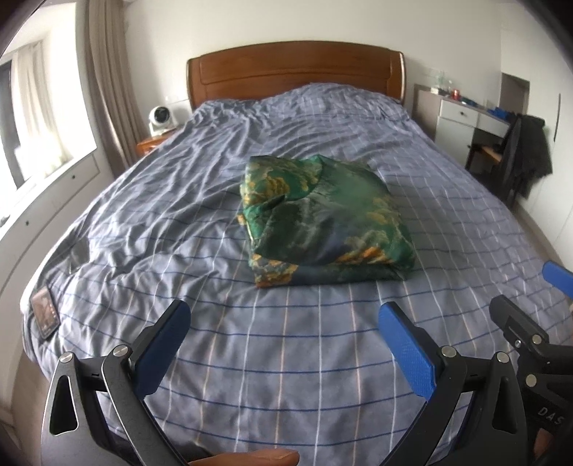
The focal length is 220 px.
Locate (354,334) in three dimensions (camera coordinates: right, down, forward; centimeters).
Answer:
(7.3, 10.9, 21.8)

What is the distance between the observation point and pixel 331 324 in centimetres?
23.2

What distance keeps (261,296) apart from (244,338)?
0.199ft

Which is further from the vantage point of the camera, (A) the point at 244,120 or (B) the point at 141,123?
(B) the point at 141,123

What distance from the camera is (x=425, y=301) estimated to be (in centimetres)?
23.7

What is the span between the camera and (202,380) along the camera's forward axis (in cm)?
18.3

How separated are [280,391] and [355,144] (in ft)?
2.737

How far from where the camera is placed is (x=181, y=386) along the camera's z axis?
0.175 m

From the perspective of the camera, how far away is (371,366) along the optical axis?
186 millimetres

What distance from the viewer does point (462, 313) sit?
0.688 feet

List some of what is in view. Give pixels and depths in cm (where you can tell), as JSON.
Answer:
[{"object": "green garment", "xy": [323, 220]}, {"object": "bed", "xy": [292, 362], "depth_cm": 19.9}]

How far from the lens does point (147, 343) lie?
6.6 cm

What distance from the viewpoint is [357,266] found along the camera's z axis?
284 mm

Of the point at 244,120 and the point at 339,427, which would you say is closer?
the point at 339,427

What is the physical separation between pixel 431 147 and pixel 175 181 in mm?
1038

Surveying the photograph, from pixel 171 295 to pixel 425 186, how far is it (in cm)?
60.2

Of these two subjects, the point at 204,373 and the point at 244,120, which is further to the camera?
the point at 244,120

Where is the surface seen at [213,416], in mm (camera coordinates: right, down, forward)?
(-69, 173, 152)
